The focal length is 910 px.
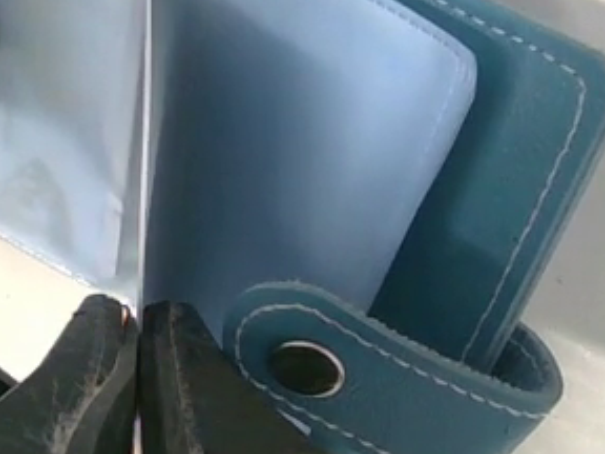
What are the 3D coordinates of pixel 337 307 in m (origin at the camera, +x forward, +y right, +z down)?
(0.113, 0.004, 0.010)

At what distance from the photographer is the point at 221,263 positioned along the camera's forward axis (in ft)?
0.538

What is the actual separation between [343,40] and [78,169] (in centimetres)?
7.2

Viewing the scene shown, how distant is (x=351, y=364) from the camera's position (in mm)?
116

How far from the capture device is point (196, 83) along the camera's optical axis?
0.156m

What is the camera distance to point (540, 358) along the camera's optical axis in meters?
0.131

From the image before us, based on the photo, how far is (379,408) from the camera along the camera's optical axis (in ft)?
0.389

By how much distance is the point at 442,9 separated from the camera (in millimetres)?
129

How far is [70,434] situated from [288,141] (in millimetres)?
73

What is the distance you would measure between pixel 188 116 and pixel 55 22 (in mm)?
37

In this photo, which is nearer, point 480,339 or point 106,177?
point 480,339

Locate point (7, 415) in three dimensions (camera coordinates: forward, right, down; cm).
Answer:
(8.8, -3.0, 1.9)

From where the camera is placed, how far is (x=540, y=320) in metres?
0.162

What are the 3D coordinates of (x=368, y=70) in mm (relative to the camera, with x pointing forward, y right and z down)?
(134, 9, -23)

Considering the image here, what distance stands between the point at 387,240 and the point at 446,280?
1.0 cm

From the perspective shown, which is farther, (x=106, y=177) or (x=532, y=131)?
(x=106, y=177)

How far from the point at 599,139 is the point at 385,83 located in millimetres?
29

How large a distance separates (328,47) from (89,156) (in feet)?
0.210

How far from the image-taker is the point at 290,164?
0.484 feet

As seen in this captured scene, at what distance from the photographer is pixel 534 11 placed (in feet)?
0.450
